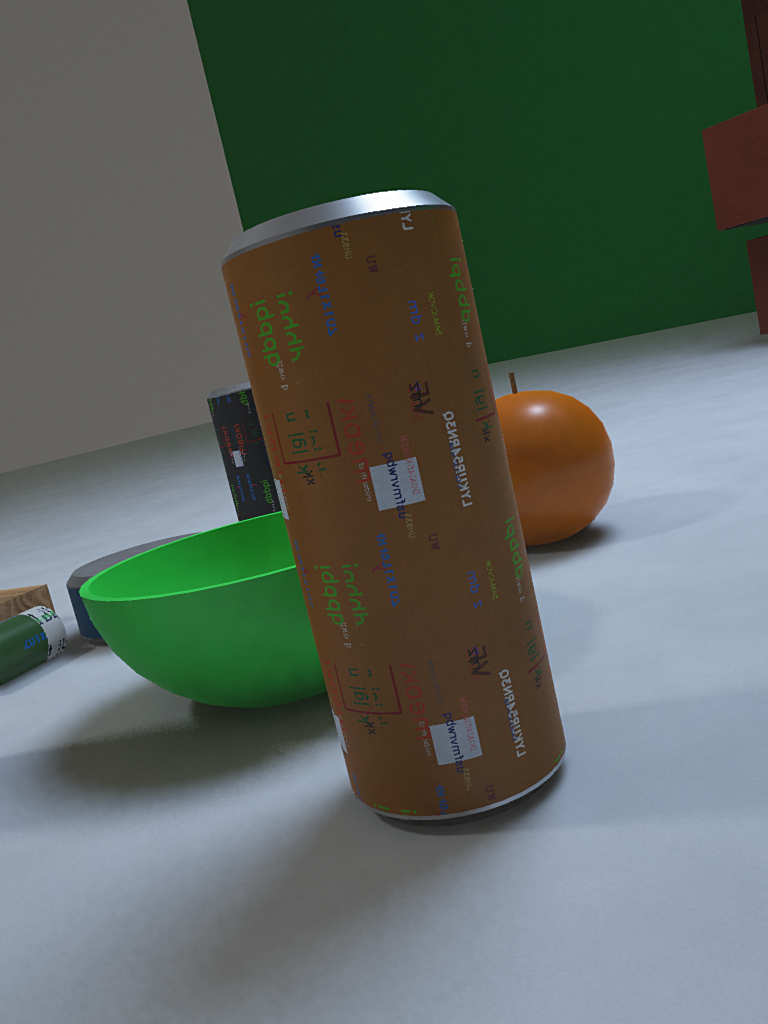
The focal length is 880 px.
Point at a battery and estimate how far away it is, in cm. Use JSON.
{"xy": [29, 641], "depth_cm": 40.4}
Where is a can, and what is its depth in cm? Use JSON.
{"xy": [398, 503], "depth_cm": 17.8}
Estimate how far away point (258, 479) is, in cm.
60.6
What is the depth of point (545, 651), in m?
0.204
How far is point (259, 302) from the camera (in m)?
0.179
